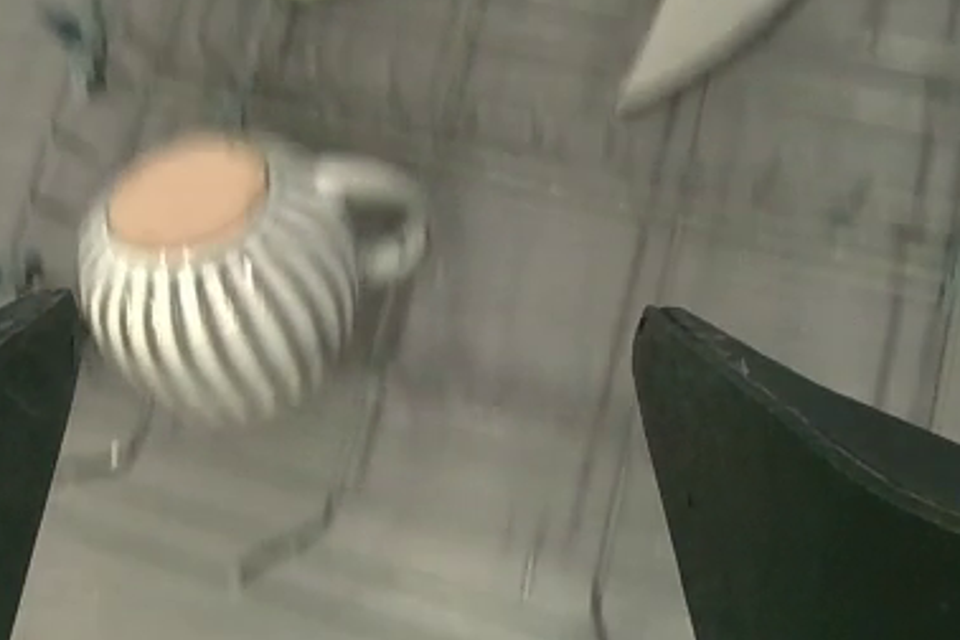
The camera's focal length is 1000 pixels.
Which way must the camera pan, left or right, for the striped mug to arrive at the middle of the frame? Left.
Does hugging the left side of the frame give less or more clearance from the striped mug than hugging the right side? Less.
